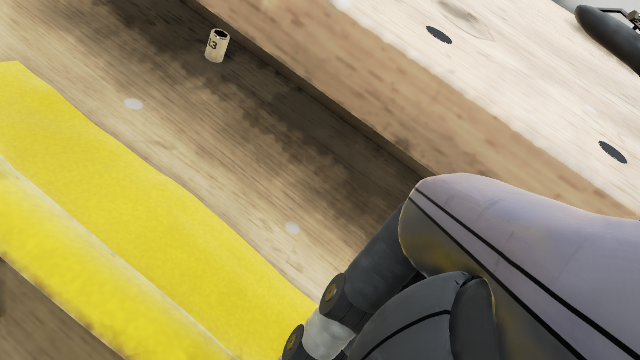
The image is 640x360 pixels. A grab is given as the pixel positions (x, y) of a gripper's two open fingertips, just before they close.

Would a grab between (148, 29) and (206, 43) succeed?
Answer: No

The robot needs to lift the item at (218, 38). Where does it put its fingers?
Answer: [[195, 45], [234, 60]]

